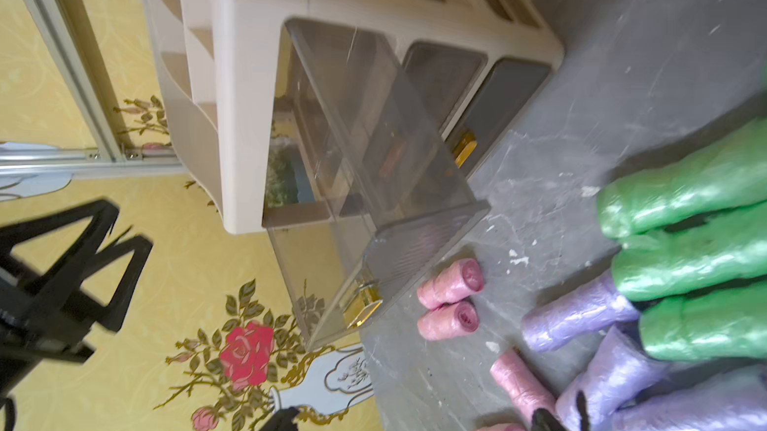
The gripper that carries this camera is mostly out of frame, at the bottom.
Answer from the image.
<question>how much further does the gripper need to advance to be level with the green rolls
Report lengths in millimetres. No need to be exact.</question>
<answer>approximately 103 mm</answer>
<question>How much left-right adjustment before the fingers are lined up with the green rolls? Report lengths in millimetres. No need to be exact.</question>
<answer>right: 177 mm</answer>
